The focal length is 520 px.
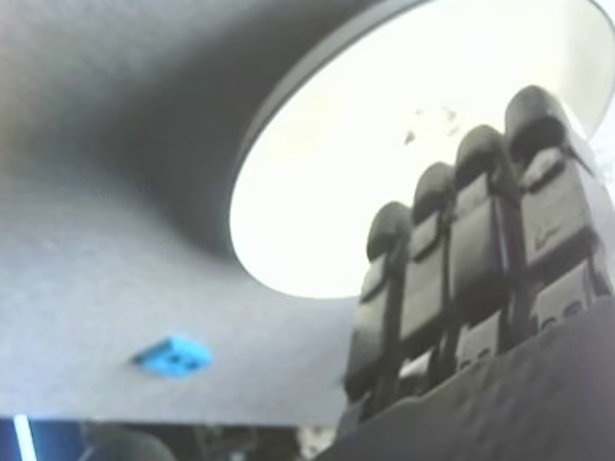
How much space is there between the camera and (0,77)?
0.543ft

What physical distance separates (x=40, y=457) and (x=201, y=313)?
37.6 centimetres

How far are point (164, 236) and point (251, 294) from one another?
0.280 ft

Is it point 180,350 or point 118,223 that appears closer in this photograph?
point 118,223

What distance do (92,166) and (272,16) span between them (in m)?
0.08

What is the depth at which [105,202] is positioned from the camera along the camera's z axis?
0.22 metres

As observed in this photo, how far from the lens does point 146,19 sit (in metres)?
0.17

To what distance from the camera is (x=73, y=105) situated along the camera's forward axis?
0.594ft

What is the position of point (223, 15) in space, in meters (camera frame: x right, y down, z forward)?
(-0.024, -0.063, 0.174)

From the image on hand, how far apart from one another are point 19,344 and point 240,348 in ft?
0.46

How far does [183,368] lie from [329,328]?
0.12 meters

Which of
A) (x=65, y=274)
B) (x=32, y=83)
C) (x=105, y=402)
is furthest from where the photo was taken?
(x=105, y=402)

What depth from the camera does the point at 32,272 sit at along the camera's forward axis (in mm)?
234

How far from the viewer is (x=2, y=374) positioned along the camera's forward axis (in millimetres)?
284

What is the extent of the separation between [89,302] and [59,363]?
0.186ft

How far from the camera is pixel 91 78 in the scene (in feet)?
0.58

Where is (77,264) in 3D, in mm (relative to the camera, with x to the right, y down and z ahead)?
(-95, 16, 240)

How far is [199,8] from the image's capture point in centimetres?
17.0

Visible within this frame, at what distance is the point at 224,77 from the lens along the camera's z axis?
0.631ft

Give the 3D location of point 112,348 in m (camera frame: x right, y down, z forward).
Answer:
(-0.107, 0.067, 0.306)

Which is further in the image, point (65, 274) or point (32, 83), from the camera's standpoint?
point (65, 274)

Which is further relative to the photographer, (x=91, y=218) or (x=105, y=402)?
(x=105, y=402)

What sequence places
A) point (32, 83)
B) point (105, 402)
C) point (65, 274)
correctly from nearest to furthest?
point (32, 83), point (65, 274), point (105, 402)
